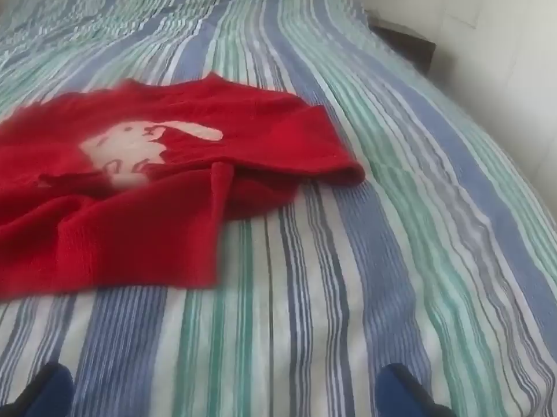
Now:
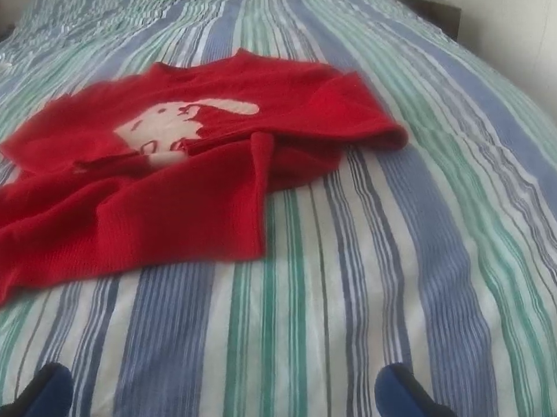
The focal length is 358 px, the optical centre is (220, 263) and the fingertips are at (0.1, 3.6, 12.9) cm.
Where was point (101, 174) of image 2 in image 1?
[64, 190]
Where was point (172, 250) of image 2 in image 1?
[128, 273]
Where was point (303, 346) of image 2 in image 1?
[248, 373]
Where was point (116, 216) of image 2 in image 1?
[76, 235]
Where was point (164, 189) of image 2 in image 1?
[124, 211]
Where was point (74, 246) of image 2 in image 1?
[34, 261]
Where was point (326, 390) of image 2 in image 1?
[269, 415]
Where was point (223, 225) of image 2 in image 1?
[178, 251]
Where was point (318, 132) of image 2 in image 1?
[277, 165]
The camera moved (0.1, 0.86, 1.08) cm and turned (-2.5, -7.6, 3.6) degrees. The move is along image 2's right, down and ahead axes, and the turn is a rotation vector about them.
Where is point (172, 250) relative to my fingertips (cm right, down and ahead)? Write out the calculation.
Match in image 1: (128, 273)
Lens distortion: too large to triangulate
Depth ≈ 26.0 cm
Right of the camera = (x - centre x) · depth / focal length = (172 - 220) · 26.0 / 358 = -3.5 cm
Down from the camera = (y - centre y) · depth / focal length = (250 - 263) · 26.0 / 358 = -0.9 cm
Offset = (right, down, depth) - fingertips = (-3.5, -0.9, 26.0) - (0.1, 3.6, 12.9) = (-3.6, -4.5, 13.1) cm
If I closed now, would that point be between the fingertips? no
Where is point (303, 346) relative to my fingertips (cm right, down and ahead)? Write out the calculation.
Match in image 1: (248, 373)
Lens distortion: small
Corrected for the turn = (248, 373) rotated by (2.5, 7.6, -3.6) degrees = (302, 355)
Parallax in y = 355 - 346 = 9 px, too small to triangulate
Depth ≈ 21.6 cm
Right of the camera ≈ 5.2 cm
Down from the camera ≈ 5.2 cm
Offset = (right, down, depth) - fingertips = (5.2, 5.2, 21.6) - (0.1, 3.6, 12.9) = (5.1, 1.6, 8.7) cm
If I closed now, would that point be between the fingertips? no
